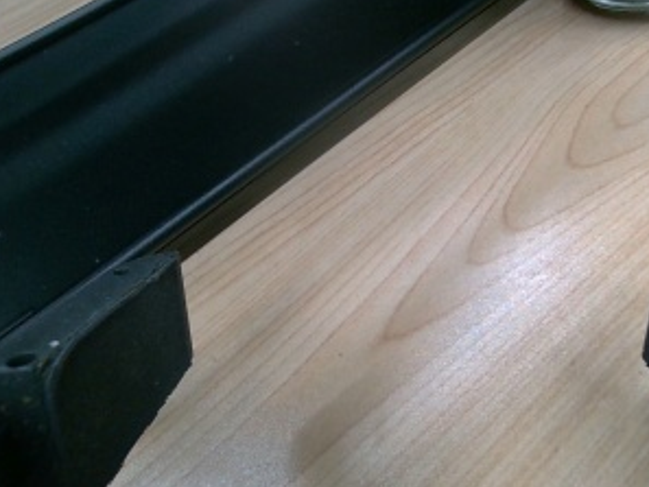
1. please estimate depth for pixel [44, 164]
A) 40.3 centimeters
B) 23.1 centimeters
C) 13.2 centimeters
B
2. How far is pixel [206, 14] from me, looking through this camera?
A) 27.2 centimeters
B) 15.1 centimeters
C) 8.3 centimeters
A
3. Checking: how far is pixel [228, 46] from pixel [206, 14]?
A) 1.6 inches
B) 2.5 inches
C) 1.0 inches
A
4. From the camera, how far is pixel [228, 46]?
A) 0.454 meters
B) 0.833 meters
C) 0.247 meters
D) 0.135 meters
C
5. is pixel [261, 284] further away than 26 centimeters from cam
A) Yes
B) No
B
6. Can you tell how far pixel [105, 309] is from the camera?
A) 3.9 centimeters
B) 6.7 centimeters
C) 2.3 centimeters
B
